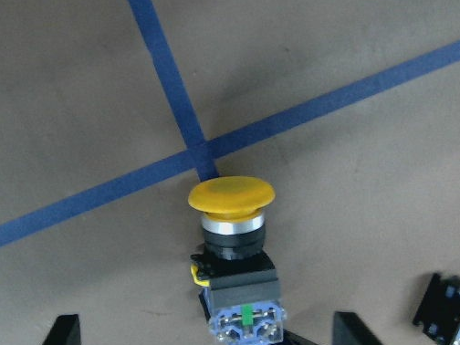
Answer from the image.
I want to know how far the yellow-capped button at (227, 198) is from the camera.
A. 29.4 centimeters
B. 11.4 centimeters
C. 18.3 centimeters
C. 18.3 centimeters

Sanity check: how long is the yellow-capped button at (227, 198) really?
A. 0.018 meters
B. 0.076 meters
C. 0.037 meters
C. 0.037 meters

